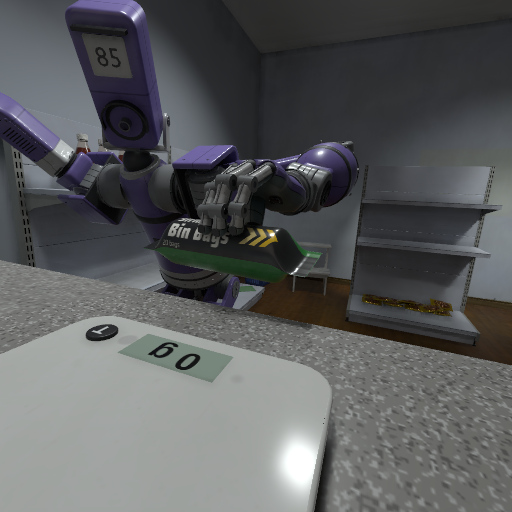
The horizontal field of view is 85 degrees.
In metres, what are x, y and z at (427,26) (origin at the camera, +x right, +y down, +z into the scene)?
(1.586, -2.122, 2.583)

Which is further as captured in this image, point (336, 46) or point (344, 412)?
point (336, 46)

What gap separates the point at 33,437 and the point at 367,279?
2.753 metres

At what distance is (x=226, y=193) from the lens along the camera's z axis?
25.9 centimetres

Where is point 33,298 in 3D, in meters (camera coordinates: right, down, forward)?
(-0.214, 0.041, 0.268)

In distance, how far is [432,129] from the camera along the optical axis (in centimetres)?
276.4

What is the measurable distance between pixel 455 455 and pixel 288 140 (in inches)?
137.58

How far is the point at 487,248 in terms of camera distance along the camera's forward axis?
2780 mm

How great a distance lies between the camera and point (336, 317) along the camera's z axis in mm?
2434

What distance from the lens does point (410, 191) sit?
2351 millimetres

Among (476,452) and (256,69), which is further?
(256,69)

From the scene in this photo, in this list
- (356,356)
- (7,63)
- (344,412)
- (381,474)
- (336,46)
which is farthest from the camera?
(336,46)

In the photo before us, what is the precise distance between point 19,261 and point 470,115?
11.881 feet

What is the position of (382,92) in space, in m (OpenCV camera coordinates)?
(1.295, -1.674, 2.859)

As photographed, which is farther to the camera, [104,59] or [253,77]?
[253,77]

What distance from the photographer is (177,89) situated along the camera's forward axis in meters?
1.979

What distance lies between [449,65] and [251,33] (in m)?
1.931

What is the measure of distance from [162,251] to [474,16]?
11.690 feet

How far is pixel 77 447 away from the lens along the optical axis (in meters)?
0.098

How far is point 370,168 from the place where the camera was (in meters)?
2.429

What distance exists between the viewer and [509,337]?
87.09 inches

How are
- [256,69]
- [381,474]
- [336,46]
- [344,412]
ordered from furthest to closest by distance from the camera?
[256,69] → [336,46] → [344,412] → [381,474]

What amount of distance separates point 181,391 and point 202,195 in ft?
1.819
